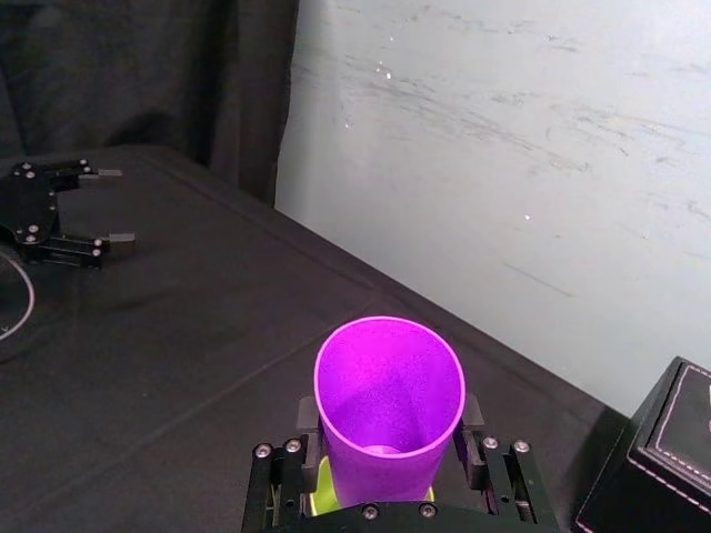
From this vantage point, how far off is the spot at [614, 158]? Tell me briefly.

Around 0.57 m.

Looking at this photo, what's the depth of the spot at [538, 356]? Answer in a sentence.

That's 0.73 m.

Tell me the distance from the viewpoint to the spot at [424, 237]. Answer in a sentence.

The camera is 0.82 m from the spot at [424, 237].

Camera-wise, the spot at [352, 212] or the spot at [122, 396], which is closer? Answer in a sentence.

The closer one is the spot at [122, 396].

